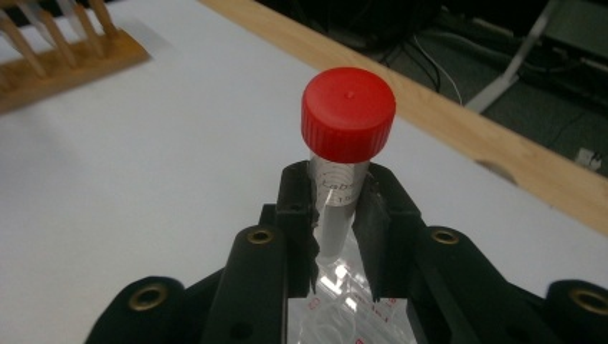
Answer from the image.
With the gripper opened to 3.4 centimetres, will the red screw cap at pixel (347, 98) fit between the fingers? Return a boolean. true
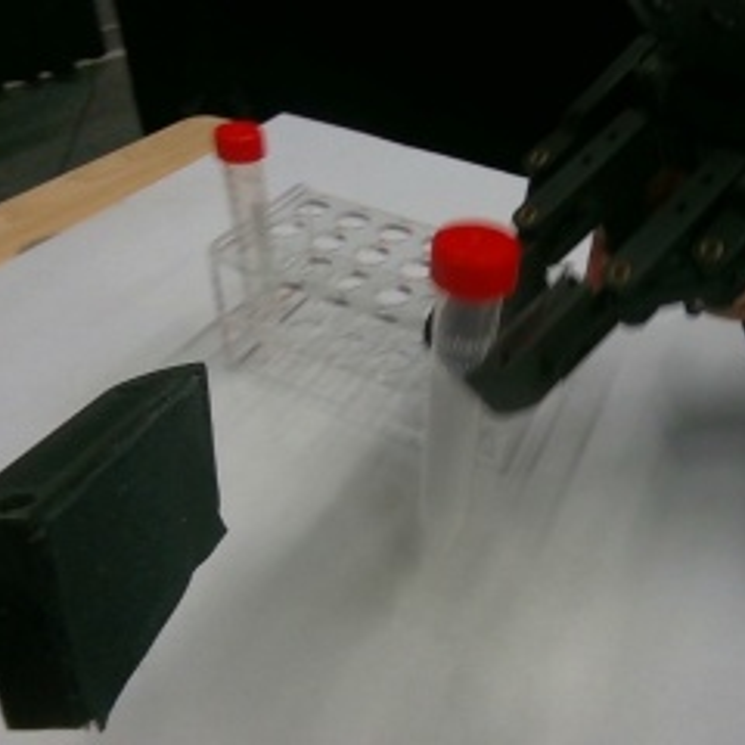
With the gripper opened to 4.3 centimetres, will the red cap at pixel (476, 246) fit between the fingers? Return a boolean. true
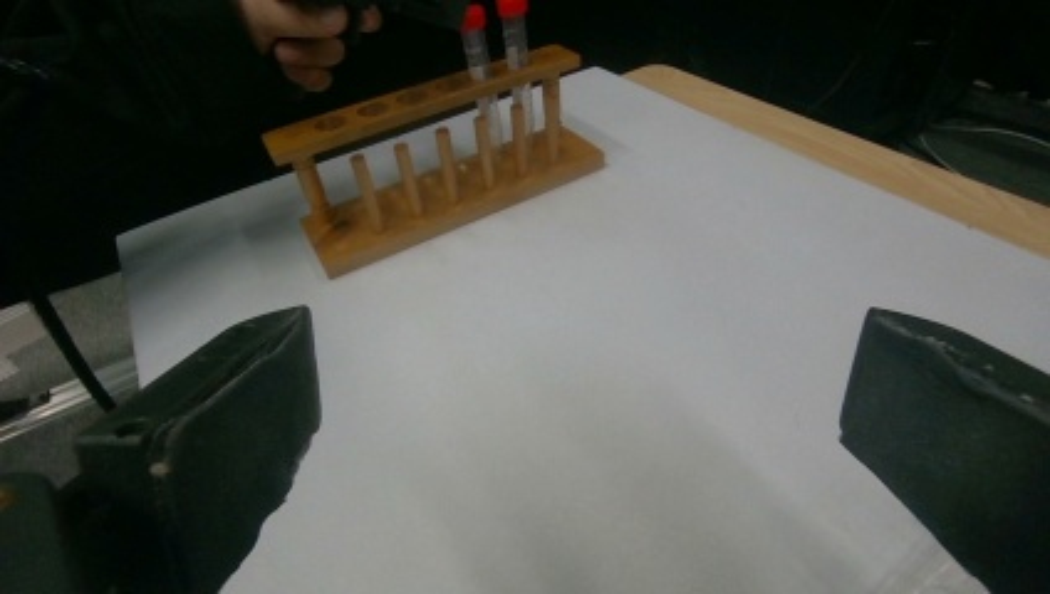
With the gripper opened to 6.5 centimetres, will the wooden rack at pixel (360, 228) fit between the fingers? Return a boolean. false
